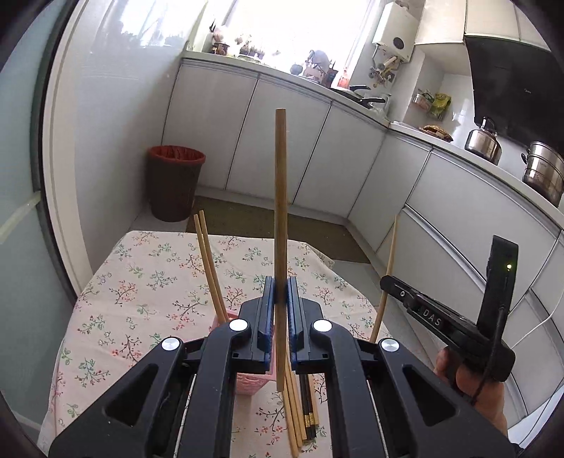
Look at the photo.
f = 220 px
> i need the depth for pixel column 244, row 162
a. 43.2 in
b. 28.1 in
a
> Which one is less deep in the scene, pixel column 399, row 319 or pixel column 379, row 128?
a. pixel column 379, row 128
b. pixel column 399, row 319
b
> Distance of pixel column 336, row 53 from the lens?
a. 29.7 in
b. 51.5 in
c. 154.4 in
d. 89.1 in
b
